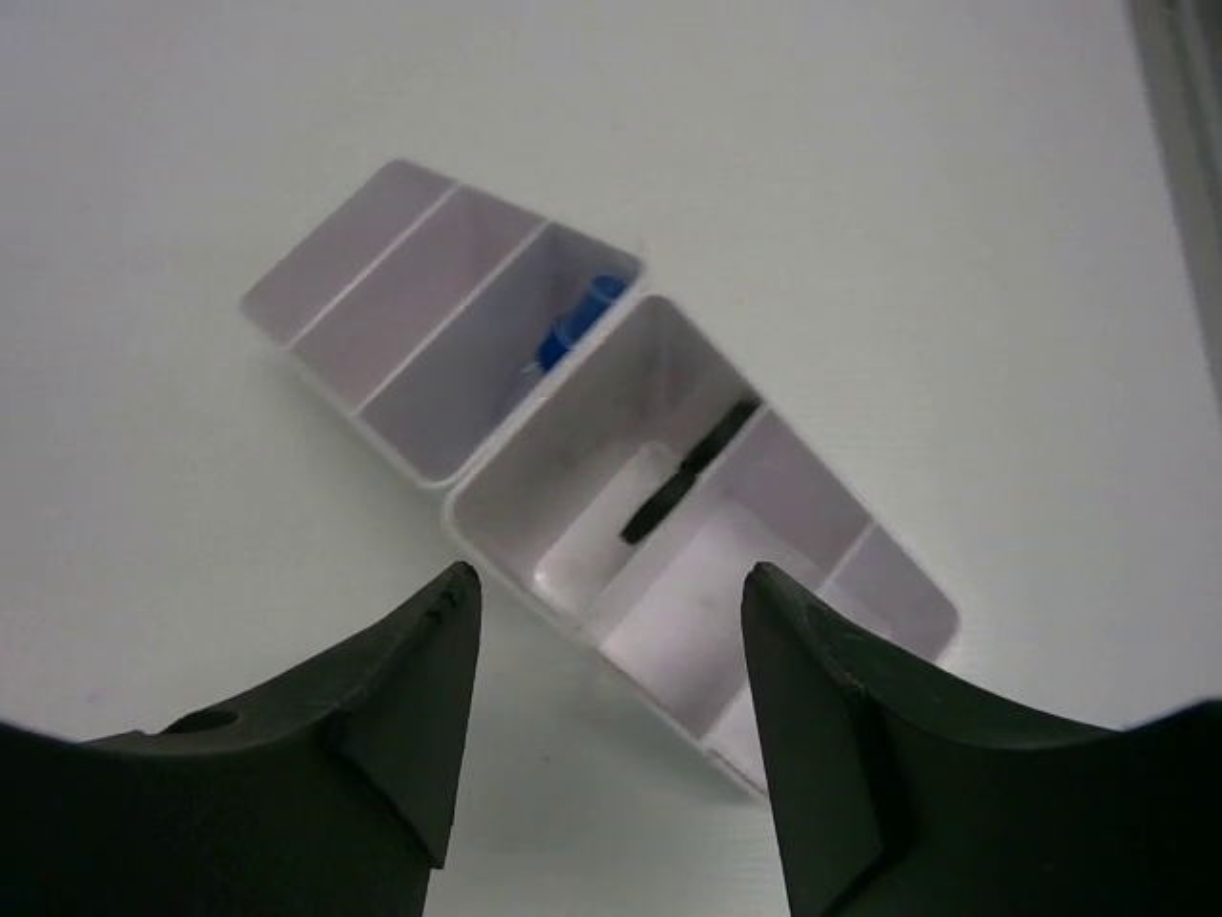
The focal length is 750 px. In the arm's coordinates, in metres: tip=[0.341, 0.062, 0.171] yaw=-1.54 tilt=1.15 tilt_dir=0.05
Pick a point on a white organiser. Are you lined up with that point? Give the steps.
White organiser: at (417, 300)
Where the gripper would land if lowered vertically: (635, 647)
Offset right in the image ≈ -0.087 m
Offset up in the image ≈ 0.137 m
Image right, in the arm's axes = (cos(yaw), sin(yaw)) = (cos(-1.54), sin(-1.54)) = (0.031, -1.000)
Image up, in the arm's axes = (-sin(yaw), cos(yaw)) = (1.000, 0.031)
Move = offset right * image right + offset up * image up = -0.087 * (0.031, -1.000) + 0.137 * (1.000, 0.031) = (0.134, 0.091) m
Target = tip + move = (0.341, 0.062) + (0.134, 0.091) = (0.475, 0.153) m
Distance to move = sqrt(0.134^2 + 0.091^2) = 0.162 m
Lined up (within 0.02 m)? 0.162 >= 0.02, so no
